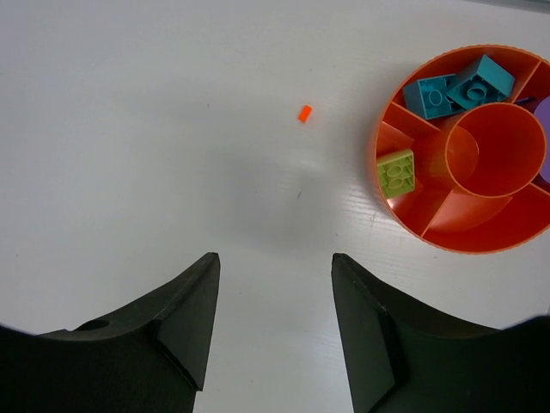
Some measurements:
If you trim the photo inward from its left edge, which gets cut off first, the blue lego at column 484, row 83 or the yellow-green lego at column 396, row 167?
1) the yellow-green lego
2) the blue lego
1
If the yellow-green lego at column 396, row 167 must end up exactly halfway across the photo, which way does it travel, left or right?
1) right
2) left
2
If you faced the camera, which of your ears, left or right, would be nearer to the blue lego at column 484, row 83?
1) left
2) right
1
